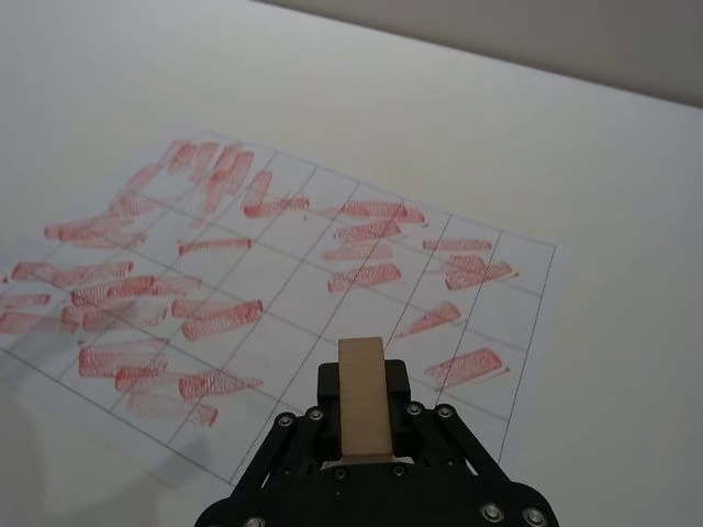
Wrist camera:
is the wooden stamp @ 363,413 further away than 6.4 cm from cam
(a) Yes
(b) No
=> a
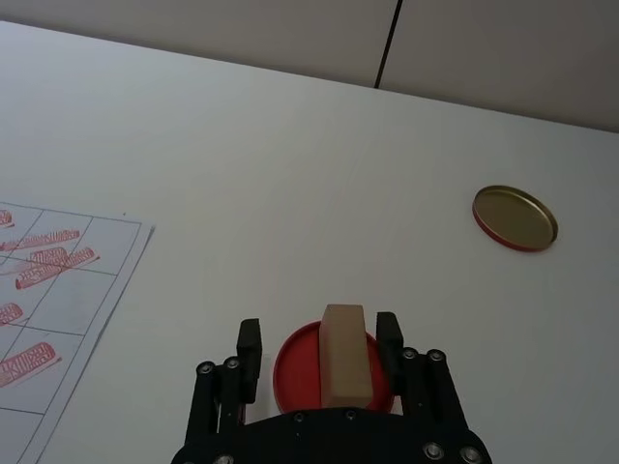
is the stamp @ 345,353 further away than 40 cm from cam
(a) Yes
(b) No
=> b
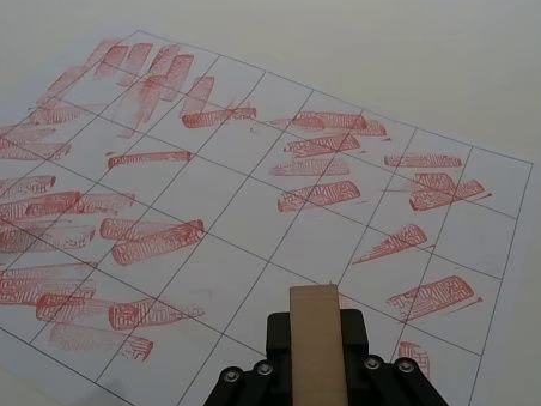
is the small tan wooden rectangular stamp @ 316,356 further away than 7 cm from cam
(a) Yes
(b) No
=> a
